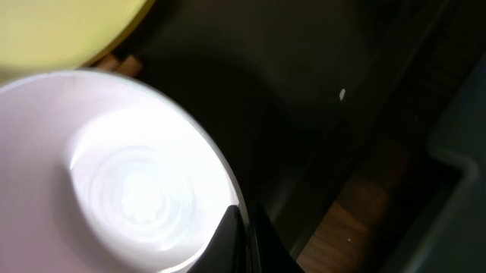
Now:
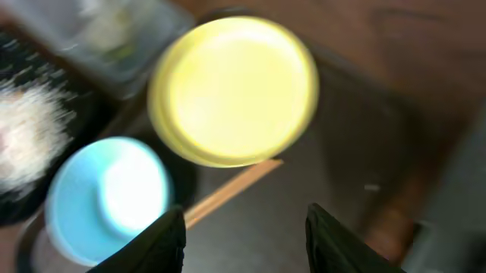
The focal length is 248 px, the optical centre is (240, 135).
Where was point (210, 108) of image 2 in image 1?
out of view
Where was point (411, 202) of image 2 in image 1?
[423, 116]
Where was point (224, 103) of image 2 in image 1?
out of view
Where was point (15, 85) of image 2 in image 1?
out of view
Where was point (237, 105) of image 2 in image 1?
out of view
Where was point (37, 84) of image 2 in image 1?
out of view
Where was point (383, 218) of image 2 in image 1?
[364, 156]
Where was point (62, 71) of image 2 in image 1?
out of view
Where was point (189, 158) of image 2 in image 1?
out of view
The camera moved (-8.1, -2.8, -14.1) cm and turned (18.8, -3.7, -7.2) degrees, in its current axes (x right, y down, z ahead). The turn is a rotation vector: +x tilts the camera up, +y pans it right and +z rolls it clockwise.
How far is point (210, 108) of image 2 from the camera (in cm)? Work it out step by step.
In image 1: out of view, so can't triangulate
Depth ≈ 29.8 cm
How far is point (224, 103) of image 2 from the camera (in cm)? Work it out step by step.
In image 1: out of view, so can't triangulate
Depth ≈ 29.8 cm
